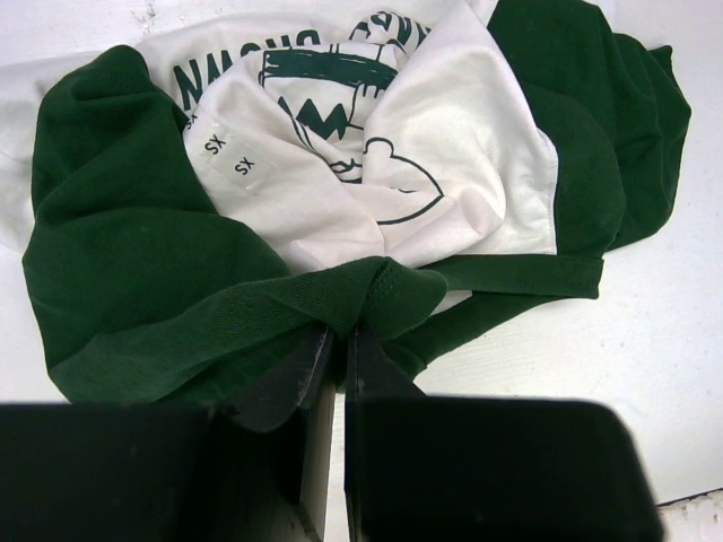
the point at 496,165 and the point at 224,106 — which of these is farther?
the point at 496,165

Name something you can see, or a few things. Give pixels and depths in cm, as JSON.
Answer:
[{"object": "t-shirt", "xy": [452, 147], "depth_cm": 24.7}, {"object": "table", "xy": [667, 373], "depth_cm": 35.8}]

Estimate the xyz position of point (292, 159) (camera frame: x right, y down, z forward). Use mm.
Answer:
(-35, -63, 236)

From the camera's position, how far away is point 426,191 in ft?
0.82

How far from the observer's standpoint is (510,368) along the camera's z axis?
13.12 inches

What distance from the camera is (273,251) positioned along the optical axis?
0.775 feet

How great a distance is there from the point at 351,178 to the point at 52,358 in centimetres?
18.3

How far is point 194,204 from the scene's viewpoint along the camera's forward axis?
0.23 meters

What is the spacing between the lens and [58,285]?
0.711 feet

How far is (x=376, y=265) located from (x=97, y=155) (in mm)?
173

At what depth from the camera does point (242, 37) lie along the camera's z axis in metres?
0.25

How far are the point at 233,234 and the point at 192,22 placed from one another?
14.9 cm

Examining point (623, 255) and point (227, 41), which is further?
point (623, 255)

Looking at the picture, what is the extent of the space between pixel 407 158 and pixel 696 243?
26.7 centimetres

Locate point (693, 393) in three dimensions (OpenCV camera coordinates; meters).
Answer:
(0.281, 0.096, 0.364)

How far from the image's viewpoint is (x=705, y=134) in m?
0.34

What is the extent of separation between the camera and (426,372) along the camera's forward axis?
0.32 meters

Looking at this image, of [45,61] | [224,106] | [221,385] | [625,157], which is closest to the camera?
[221,385]
